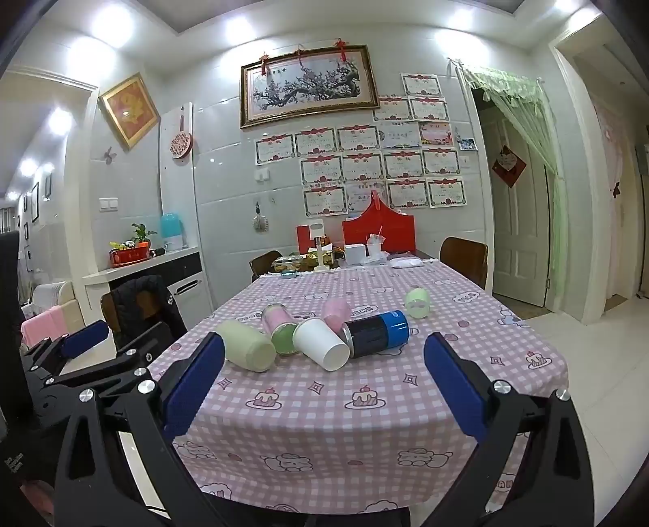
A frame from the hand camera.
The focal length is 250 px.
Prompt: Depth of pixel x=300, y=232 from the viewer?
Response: approx. 1.499 m

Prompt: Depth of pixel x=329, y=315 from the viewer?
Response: approx. 0.508 m

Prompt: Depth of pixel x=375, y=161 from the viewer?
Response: approx. 1.510 m

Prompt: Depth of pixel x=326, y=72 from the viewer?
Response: approx. 1.389 m

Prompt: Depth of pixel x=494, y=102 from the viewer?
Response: approx. 1.285 m

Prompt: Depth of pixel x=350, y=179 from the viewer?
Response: approx. 1.550 m

